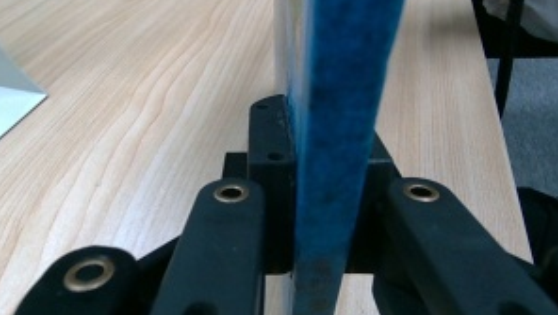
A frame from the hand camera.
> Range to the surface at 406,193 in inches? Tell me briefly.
The distance between the lens and the surface at 406,193 is 3.1 in.
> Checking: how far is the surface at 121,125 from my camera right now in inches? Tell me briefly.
Looking through the camera, the surface at 121,125 is about 11.2 in away.
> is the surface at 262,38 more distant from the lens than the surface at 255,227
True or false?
True.
